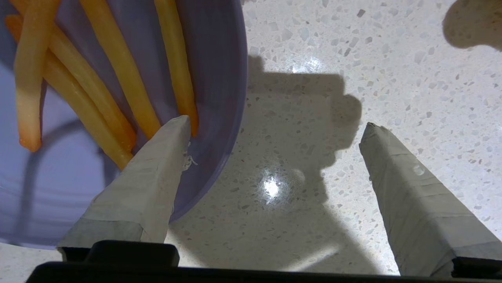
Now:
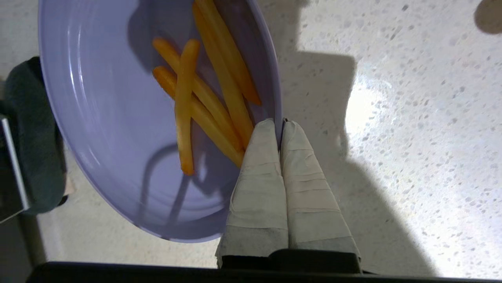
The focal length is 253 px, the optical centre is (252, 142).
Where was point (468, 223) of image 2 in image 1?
hidden
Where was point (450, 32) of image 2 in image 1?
[415, 46]
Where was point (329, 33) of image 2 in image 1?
[263, 49]
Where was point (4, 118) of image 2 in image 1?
out of view
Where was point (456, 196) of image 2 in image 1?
hidden
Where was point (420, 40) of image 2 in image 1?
[381, 56]
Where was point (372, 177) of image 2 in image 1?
[331, 220]
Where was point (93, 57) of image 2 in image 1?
out of view
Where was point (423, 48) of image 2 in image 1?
[385, 66]
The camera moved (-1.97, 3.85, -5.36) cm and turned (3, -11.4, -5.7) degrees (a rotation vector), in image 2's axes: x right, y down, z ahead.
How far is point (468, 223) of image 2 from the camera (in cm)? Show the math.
Same point in image 1: hidden, so can't triangulate
Depth ≈ 20.0 cm
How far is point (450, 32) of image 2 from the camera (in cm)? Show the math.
Same point in image 1: (415, 46)
Lens distortion: small
Corrected for the turn = (415, 46) rotated by (-3, 11.4, 5.7) degrees = (504, 67)
Disparity in x = 504 − 450 = 54 px
Pixels from centre = 504 − 252 = 252 px
Depth = (focal length × move right − pixels from centre × move ahead) / disparity = (253 × (-1.97) − 252 × (-5.36)) / 54 = (-498.41 − (-1350.72)) / 54 = 852.31 / 54 = 15.8 cm
